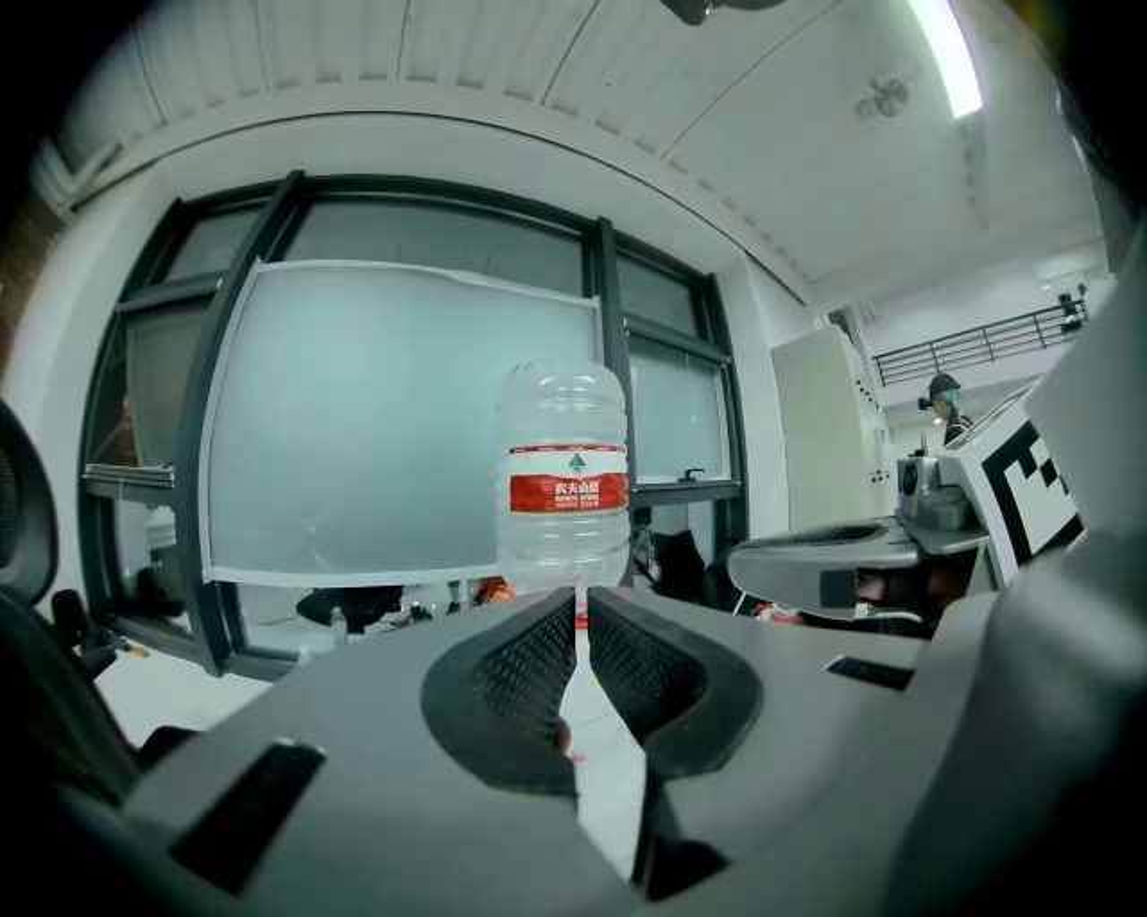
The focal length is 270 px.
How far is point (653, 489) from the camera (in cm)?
112.0
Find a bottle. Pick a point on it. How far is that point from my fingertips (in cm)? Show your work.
Where the fingertips would meet: at (594, 581), depth: about 11.0 cm
Bottle: at (563, 486), depth: about 37.9 cm
Ahead = object depth - fingertip depth = 37.9 - 11.0 = 26.9 cm
Right of the fingertips: about -2.4 cm
Down from the fingertips: about -1.1 cm
Total distance = sqrt(ahead^2 + right^2 + down^2) = sqrt(26.9^2 + (-2.4)^2 + (-1.1)^2) = 27.0 cm
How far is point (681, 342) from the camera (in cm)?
129.7
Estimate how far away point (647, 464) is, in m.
1.19
